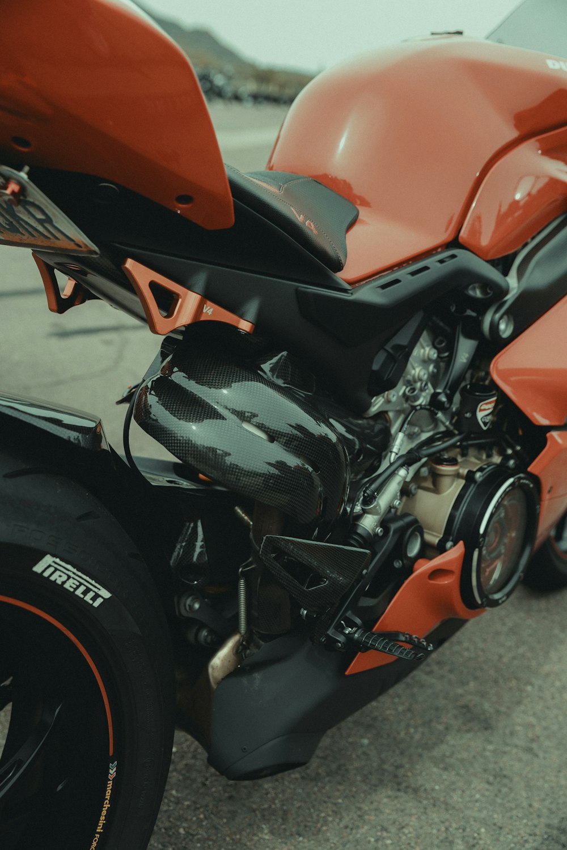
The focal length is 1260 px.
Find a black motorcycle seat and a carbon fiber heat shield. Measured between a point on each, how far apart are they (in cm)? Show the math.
Black motorcycle seat: at (299, 211), depth ~ 153.3 cm
Carbon fiber heat shield: at (246, 433), depth ~ 146.2 cm
Offset across the image ~ 27.7 cm
Depth offset = 153.3 - 146.2 = 7.1 cm
Total distance = sqrt(offset across the image**2 + depth offset**2) = sqrt(27.7**2 + 7.1**2) = 28.6 cm
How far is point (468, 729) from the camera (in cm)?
196.1
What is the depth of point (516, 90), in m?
1.75
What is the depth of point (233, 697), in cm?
160.3
